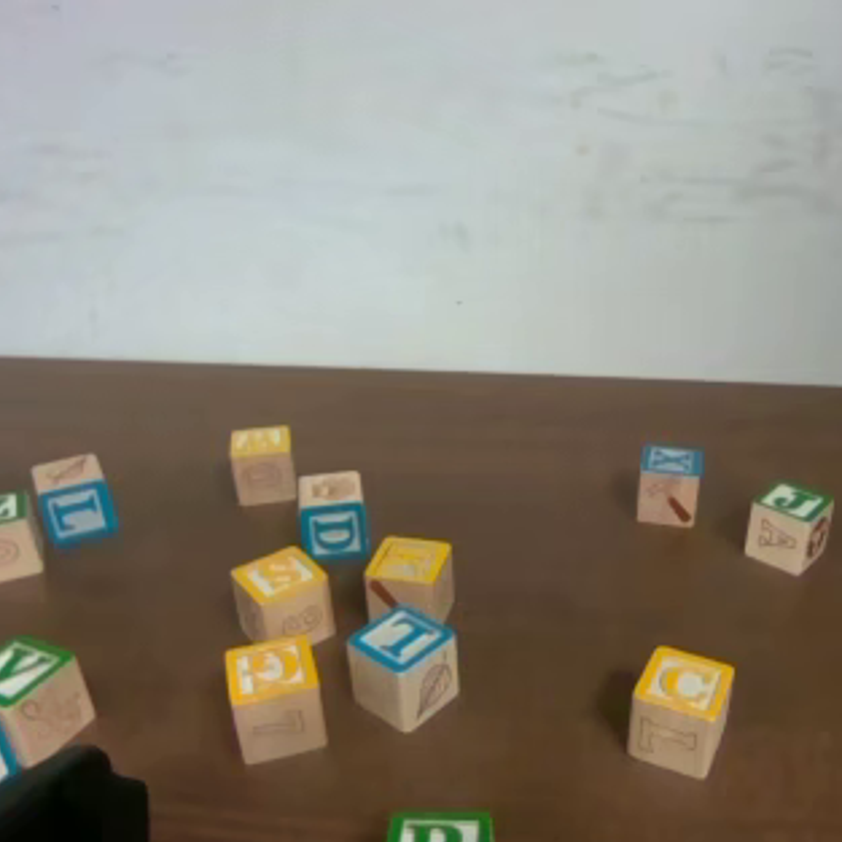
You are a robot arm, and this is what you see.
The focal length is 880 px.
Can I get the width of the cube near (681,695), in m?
It measures about 0.033 m.
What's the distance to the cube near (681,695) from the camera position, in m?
The depth is 0.306 m.
